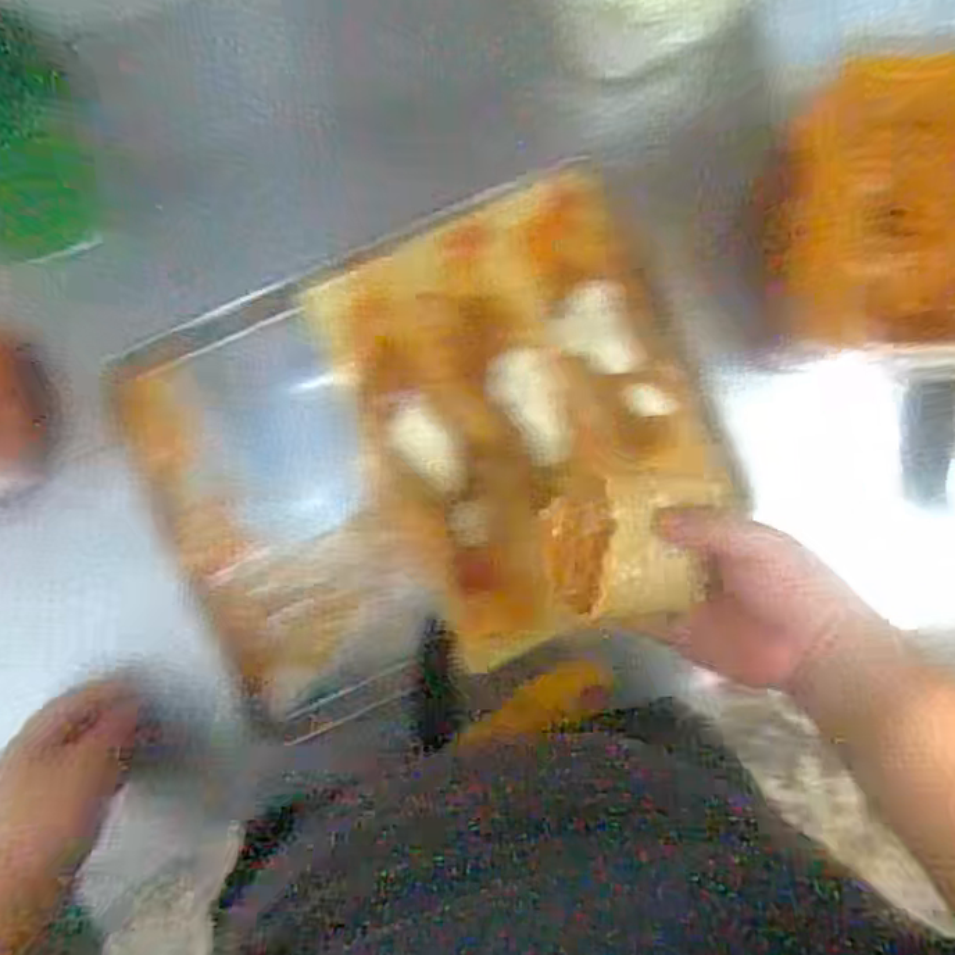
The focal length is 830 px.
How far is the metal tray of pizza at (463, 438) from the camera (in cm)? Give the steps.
Edge pixels: (182, 572), (687, 353)
True span ≈ 39.4 cm
Span in pixels = √((687 - 182)² + (572 - 353)²) = 550 px
Depth = focal length · true span / span in pixels = 830 · 39.4 / 550 = 59.5 cm
